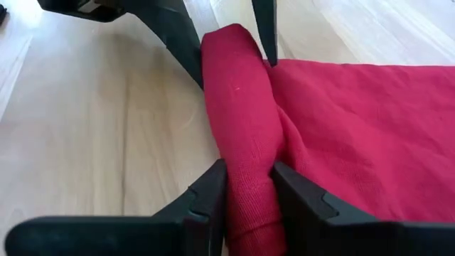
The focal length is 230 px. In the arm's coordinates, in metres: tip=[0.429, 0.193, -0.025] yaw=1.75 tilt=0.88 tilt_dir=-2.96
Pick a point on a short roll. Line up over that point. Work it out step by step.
Short roll: at (244, 142)
Where the gripper would land: (250, 167)
Offset right in the picture ≈ -0.004 m
Offset up in the picture ≈ 0.005 m
Picture right, in the arm's axes = (cos(yaw), sin(yaw)) = (cos(1.75), sin(1.75)) = (-0.178, 0.984)
Picture up, in the arm's axes = (-sin(yaw), cos(yaw)) = (-0.984, -0.178)
Move = offset right * picture right + offset up * picture up = -0.004 * (-0.178, 0.984) + 0.005 * (-0.984, -0.178) = (-0.004, -0.005) m
Target = tip + move = (0.429, 0.193) + (-0.004, -0.005) = (0.425, 0.188) m
Length of the move = sqrt((-0.004)^2 + (-0.005)^2) = 0.006 m
Lined up before the move (within 0.02 m)? 0.006 < 0.02, so yes
